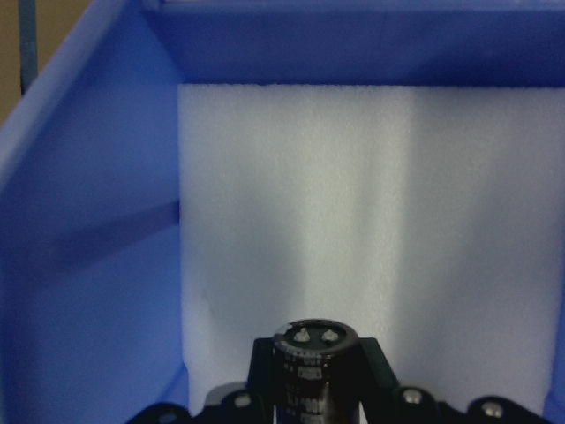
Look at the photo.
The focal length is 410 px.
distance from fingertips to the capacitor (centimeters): 3
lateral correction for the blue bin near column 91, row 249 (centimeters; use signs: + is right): -8
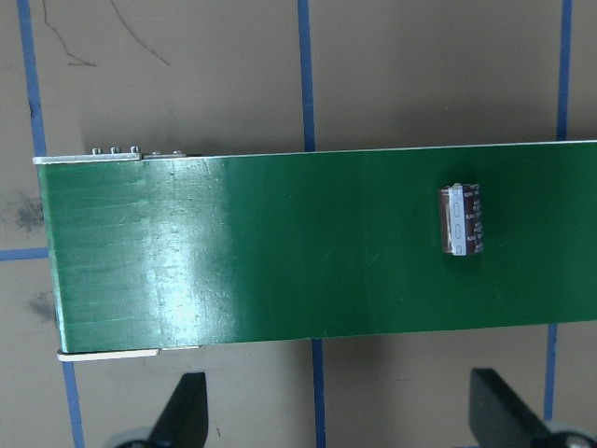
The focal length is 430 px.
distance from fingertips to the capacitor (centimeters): 21
